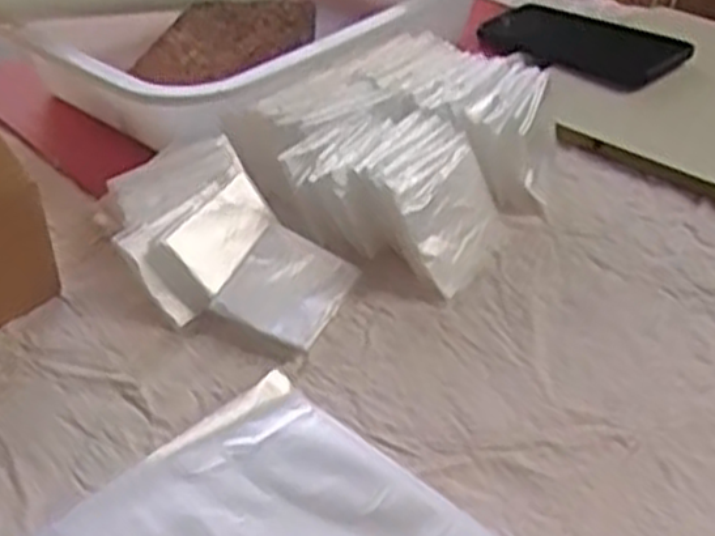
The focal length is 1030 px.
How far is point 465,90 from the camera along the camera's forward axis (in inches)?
28.41

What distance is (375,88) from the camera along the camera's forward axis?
722 millimetres

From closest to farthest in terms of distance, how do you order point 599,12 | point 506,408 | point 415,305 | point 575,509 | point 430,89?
point 575,509, point 506,408, point 415,305, point 430,89, point 599,12

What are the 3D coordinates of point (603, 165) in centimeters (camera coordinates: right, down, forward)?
(17.1, -7.2, 75.4)

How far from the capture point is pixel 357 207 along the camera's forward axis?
657 millimetres

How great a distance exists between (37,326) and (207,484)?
0.575 feet

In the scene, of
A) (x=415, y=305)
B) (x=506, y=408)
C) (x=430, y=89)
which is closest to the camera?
(x=506, y=408)

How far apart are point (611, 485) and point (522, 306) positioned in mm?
144

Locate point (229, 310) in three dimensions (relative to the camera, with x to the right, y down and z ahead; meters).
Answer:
(-0.074, 0.025, 0.597)

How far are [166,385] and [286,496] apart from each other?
106mm

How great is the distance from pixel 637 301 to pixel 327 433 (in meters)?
0.218

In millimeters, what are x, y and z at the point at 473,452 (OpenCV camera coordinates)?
(59, 95, 538)

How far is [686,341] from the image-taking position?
23.92 inches

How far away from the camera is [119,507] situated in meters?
0.486

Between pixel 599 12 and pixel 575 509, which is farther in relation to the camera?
pixel 599 12

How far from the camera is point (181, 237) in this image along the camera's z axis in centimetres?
62.5

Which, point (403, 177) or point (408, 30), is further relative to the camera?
point (408, 30)

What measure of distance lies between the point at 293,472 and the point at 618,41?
1.748 ft

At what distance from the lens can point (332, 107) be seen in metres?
0.696

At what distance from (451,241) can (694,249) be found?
0.157 metres

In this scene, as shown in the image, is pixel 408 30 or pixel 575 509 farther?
pixel 408 30

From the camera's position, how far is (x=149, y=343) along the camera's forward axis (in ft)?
1.954

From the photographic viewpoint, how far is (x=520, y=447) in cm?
54.4
